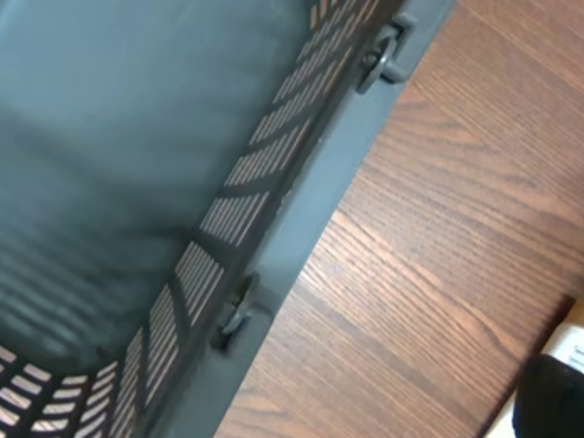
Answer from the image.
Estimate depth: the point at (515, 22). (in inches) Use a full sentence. The point at (515, 22) lies at roughly 19.8 inches from the camera.
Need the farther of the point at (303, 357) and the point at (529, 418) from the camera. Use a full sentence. Ranking the point at (303, 357) and the point at (529, 418) by depth, the farther comes out as the point at (303, 357).
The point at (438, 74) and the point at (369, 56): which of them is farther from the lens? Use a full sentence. Between the point at (369, 56) and the point at (438, 74), the one that lies farther from the camera is the point at (438, 74).
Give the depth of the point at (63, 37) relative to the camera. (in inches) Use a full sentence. From the viewpoint of this photo, the point at (63, 37) is 16.0 inches away.
